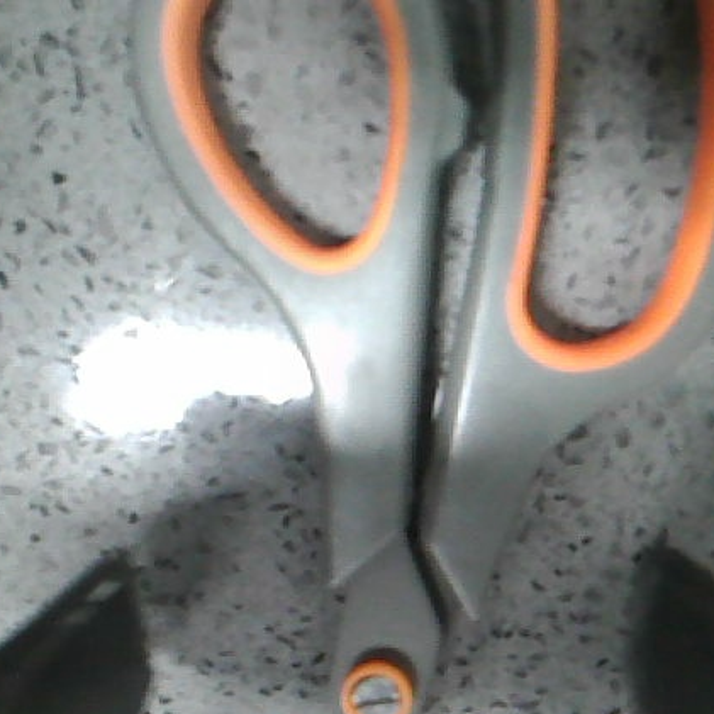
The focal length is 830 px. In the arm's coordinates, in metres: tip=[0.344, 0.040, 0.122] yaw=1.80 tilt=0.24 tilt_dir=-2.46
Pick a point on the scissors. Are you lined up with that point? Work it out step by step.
Scissors: pixel (431, 462)
Going straight down, the gripper lands at: (399, 599)
Offset right in the picture ≈ 0.005 m
Offset up in the picture ≈ 0.021 m
Picture right, in the arm's axes = (cos(yaw), sin(yaw)) = (cos(1.80), sin(1.80)) = (-0.227, 0.974)
Picture up, in the arm's axes = (-sin(yaw), cos(yaw)) = (-0.974, -0.227)
Move = offset right × picture right + offset up × picture up = 0.005 × (-0.227, 0.974) + 0.021 × (-0.974, -0.227) = (-0.022, 0.000) m
Goal = tip + move = (0.344, 0.040) + (-0.022, 0.000) = (0.322, 0.040) m
Distance to move = √((-0.022)² + 0.000²) = 0.022 m
Lined up (within 0.02 m)? 0.022 ≥ 0.02, so no
